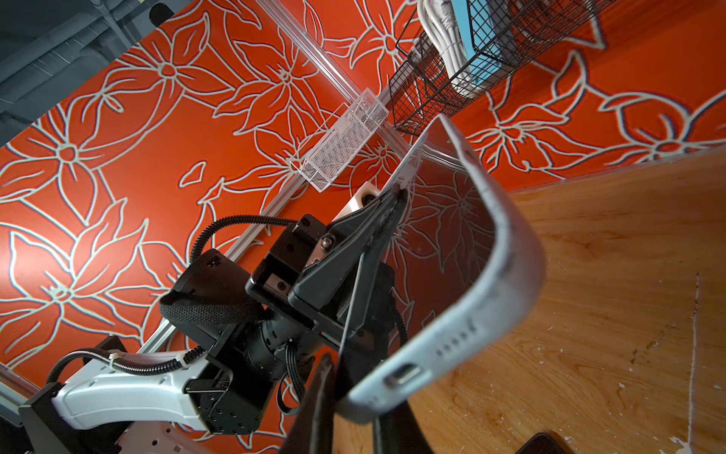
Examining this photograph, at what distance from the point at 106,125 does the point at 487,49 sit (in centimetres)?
82.8

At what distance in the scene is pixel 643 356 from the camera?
0.266 meters

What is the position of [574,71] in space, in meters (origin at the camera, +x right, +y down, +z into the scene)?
(0.357, -0.225, 0.411)

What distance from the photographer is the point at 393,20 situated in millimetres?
545

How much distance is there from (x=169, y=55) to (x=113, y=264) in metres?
0.516

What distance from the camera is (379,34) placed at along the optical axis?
1.963 feet

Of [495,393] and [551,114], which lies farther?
[551,114]

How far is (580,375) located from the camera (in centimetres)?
29.5

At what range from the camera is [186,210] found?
0.657 metres

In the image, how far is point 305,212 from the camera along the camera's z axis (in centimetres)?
74.7

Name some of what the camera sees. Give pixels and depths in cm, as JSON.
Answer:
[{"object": "wall", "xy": [275, 129], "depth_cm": 73.9}]

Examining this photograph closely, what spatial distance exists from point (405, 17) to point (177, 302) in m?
0.606

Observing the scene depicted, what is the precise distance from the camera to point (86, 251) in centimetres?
59.1

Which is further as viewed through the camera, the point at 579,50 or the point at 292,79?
the point at 292,79

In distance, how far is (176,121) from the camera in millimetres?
665

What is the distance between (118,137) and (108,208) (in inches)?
6.48

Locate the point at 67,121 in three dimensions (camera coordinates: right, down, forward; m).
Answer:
(-0.675, -0.217, 0.598)
